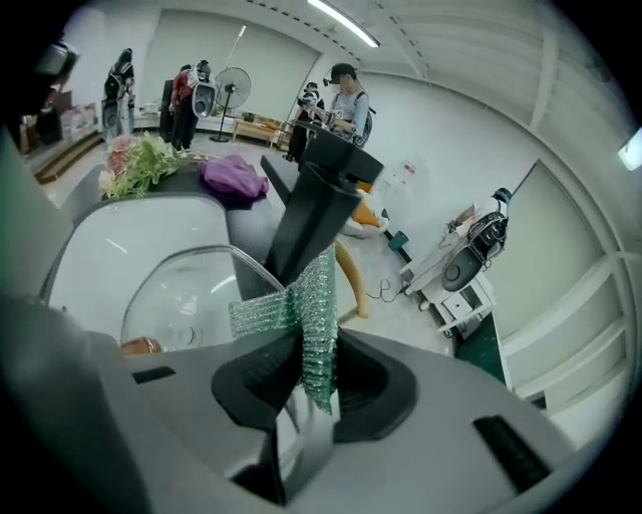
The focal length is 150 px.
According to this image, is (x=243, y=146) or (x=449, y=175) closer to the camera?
(x=449, y=175)

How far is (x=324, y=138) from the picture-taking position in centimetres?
9.4

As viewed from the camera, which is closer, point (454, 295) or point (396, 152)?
point (454, 295)

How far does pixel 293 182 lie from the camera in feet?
0.467

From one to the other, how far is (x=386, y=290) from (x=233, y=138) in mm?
3903

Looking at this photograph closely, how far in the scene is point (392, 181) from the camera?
6.667 feet

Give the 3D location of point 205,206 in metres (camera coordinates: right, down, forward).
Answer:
(-0.220, -0.091, 0.236)

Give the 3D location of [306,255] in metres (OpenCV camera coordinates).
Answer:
(-0.014, 0.001, 0.136)

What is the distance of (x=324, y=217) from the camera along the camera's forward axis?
0.109 meters

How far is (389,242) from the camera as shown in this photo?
7.778 ft

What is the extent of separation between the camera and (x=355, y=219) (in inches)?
69.02

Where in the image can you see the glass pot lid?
[180, 291]

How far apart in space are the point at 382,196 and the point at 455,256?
1.399 m

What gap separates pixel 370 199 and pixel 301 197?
230.1cm

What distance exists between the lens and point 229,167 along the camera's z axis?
24.9 centimetres

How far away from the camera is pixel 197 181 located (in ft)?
0.821

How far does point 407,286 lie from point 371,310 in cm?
66.6

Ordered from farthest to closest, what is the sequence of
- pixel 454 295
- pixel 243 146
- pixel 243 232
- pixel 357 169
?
pixel 243 146, pixel 454 295, pixel 243 232, pixel 357 169

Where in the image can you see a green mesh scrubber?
(259, 312)
